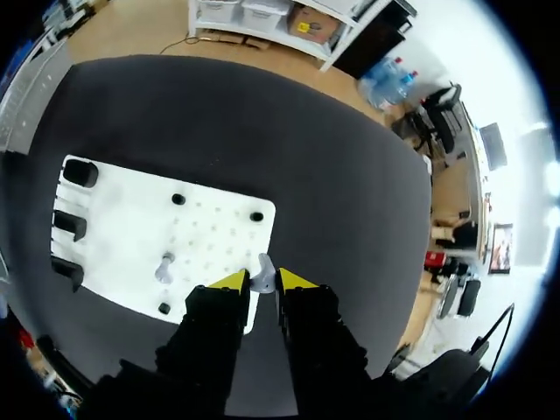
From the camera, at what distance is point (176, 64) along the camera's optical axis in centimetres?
18.3

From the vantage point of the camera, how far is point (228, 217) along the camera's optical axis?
7.20 inches

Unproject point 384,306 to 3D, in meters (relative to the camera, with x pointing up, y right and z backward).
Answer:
(-0.178, 0.201, -0.239)

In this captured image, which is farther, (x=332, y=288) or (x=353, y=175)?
(x=353, y=175)

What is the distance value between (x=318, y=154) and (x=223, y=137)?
0.383ft

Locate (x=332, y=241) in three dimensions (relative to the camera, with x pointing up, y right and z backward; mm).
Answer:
(-47, 79, -217)

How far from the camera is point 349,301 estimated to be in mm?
218

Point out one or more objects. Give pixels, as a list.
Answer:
- small grey held earbud [263, 276]

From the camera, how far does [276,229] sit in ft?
0.655

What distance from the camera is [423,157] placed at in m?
0.307

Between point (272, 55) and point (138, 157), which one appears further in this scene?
point (272, 55)

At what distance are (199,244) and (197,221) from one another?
23 millimetres

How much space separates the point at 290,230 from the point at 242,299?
13.0cm

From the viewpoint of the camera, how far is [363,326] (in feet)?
0.734

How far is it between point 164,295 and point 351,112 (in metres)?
0.354

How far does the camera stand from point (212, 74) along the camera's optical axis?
0.196 meters

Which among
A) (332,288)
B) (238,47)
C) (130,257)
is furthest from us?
(238,47)

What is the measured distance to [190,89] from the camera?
0.187m
